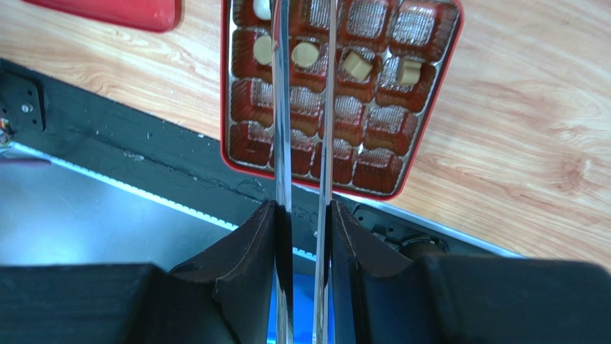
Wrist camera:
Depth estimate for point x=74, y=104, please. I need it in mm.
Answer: Approximately 381 millimeters.
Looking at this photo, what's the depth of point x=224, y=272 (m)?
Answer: Approximately 0.066 meters.
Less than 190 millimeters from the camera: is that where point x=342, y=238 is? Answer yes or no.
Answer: yes
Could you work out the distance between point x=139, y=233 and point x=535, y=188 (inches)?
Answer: Roughly 21.0 inches in a straight line.
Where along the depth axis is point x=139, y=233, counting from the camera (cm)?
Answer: Point x=139, y=233 sits about 47.5 centimeters away.
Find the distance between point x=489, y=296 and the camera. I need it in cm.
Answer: 3.2 centimeters, roughly.
